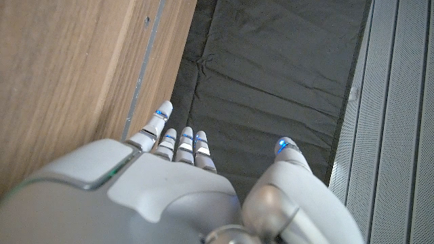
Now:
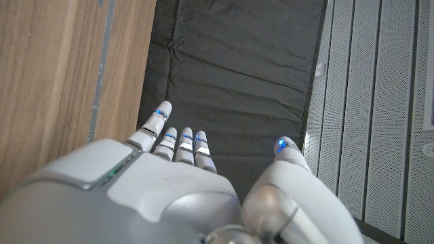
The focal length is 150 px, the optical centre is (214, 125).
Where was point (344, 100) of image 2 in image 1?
[381, 129]
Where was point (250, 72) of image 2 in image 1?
[276, 92]
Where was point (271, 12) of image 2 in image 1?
[303, 34]
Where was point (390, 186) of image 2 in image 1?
out of view
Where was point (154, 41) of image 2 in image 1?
[185, 57]
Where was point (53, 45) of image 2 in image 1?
[103, 63]
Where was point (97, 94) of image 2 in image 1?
[132, 107]
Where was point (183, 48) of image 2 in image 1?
[211, 65]
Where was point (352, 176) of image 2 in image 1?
[391, 220]
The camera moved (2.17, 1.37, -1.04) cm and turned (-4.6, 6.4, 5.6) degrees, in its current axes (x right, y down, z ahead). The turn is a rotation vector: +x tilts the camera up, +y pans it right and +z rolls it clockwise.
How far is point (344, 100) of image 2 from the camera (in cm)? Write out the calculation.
Same point in image 1: (381, 129)
Lens distortion: small
Without the rotation = (381, 129) rotated by (4.6, -6.4, -5.6) degrees = (347, 103)
Parallax in x = 347 - 344 = 3 px, too small to triangulate
Estimated depth ≈ 133.0 cm
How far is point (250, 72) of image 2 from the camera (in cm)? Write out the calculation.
Same point in image 1: (276, 92)
Lens distortion: small
Without the rotation = (276, 92) rotated by (4.6, -6.4, -5.6) degrees = (254, 76)
Parallax in x = 254 - 250 = 4 px, too small to triangulate
Estimated depth ≈ 74.6 cm
